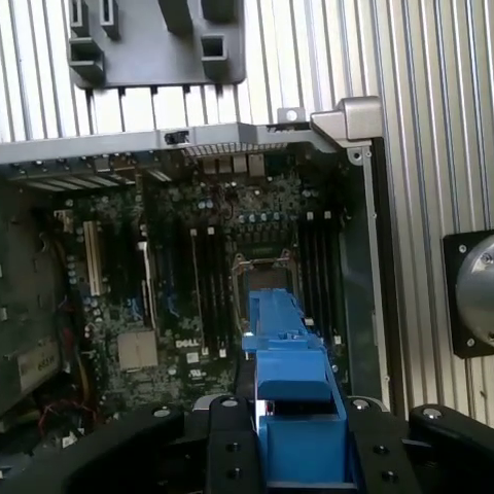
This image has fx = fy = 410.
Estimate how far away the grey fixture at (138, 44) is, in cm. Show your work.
True span ~ 20.1 cm
Endpoints: (70, 44), (245, 44)
Span in the image = 245 - 70 = 175 px
Distance = focal length * true span / span in the image = 410 * 20.1 / 175 = 47.1 cm
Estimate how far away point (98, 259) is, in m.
0.478
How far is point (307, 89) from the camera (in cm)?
50.2
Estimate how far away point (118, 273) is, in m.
0.484
